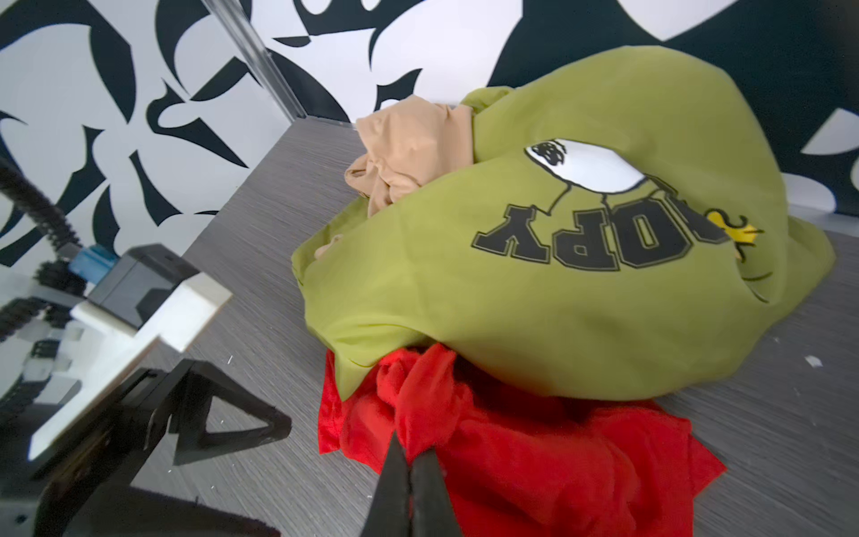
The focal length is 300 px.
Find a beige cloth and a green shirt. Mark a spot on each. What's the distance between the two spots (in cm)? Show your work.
Beige cloth: pixel (408, 149), depth ≈ 31.6 cm
Green shirt: pixel (557, 279), depth ≈ 17.5 cm
Difference across the image ≈ 15.3 cm
Depth difference = 31.6 − 17.5 = 14.1 cm
Distance = √(difference across the image² + depth difference²) = √(15.3² + 14.1²) = 20.8 cm
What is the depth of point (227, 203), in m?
0.543
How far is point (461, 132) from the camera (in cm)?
33.8
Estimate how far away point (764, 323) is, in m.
0.164
